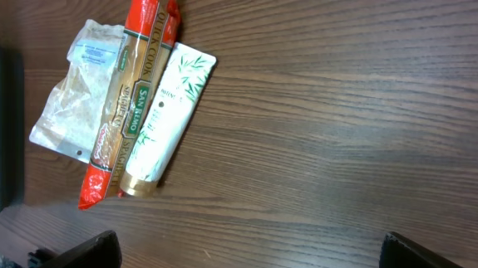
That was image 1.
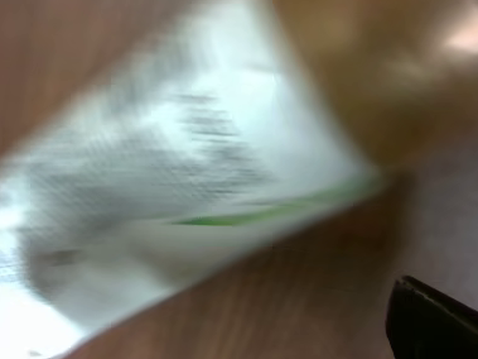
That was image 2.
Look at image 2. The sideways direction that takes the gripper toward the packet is left.
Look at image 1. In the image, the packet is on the left.
